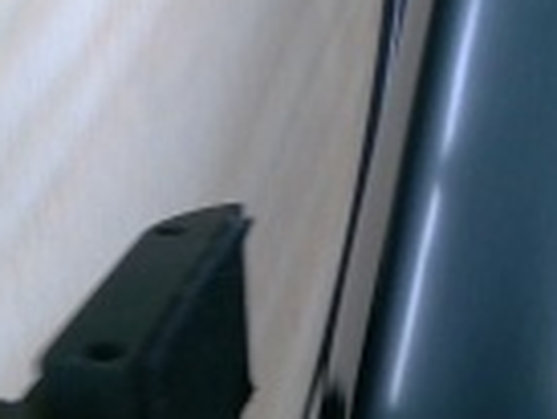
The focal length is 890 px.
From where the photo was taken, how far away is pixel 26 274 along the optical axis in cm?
15.1

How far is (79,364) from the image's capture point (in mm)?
69

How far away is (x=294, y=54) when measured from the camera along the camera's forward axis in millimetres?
161

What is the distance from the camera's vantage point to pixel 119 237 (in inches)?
5.98

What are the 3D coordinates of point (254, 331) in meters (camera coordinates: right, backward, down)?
(-0.003, -0.147, 0.020)

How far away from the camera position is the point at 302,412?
0.14m

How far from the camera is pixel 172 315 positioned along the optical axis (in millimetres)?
78

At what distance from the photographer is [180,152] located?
15.6cm

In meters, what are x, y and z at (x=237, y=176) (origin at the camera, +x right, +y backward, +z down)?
(-0.006, -0.155, -0.005)

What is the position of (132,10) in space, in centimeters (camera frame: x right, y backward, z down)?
(-2.5, -16.4, -3.5)

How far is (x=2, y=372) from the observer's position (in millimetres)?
146

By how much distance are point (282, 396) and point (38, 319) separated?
4.1 centimetres

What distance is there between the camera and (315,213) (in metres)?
0.15
